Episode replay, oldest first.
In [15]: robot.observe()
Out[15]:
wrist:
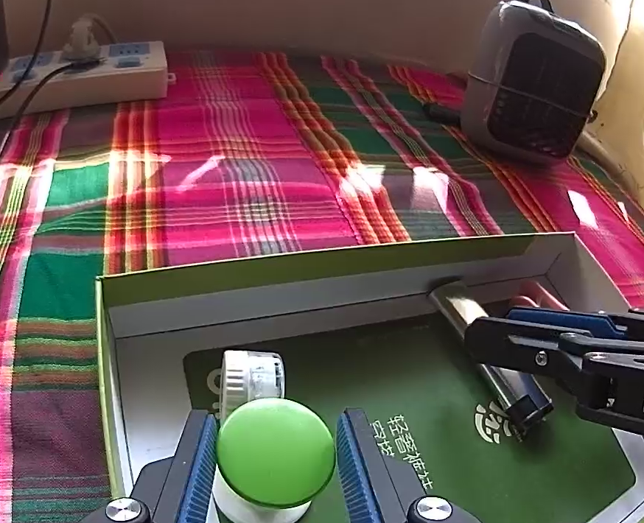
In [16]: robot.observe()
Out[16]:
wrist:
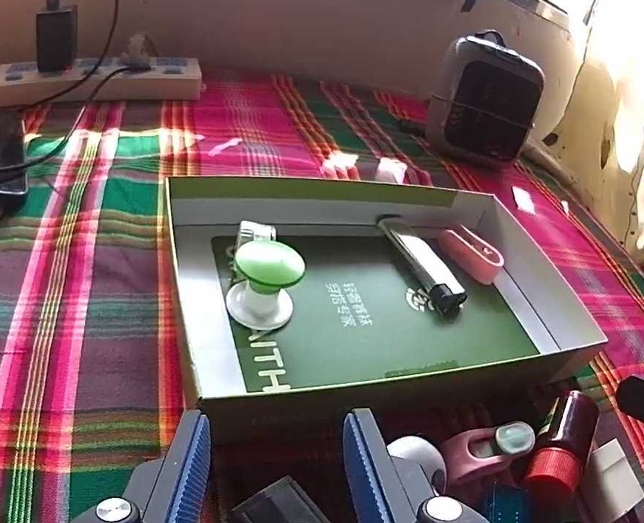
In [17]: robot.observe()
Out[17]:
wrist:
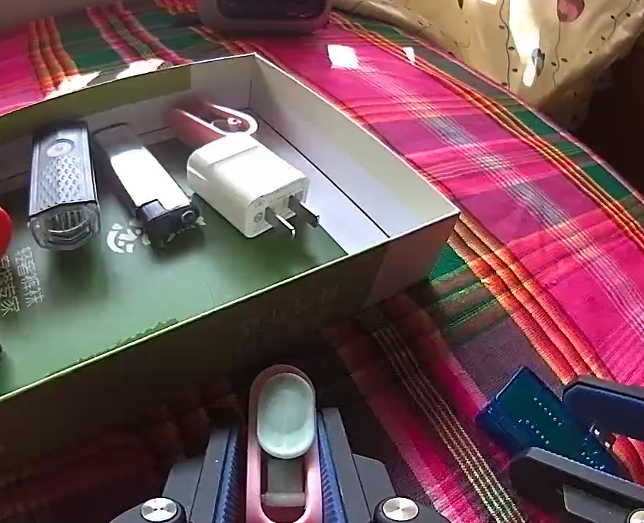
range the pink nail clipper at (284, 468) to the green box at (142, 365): 0.044 meters
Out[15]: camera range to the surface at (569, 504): 0.152 meters
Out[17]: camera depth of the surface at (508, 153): 0.278 meters
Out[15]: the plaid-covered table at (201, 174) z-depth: 0.251 meters
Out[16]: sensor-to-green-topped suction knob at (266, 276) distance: 0.204 meters
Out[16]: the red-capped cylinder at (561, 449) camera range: 0.179 meters
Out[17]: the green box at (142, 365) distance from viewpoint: 0.104 meters
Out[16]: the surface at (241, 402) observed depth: 0.150 meters
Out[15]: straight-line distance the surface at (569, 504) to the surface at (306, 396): 0.125 meters
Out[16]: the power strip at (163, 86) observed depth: 0.410 meters
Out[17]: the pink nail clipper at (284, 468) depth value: 0.102 meters
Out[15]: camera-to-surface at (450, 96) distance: 0.449 meters
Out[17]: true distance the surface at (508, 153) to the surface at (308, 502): 0.256 meters
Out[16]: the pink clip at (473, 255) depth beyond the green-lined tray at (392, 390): 0.122 meters
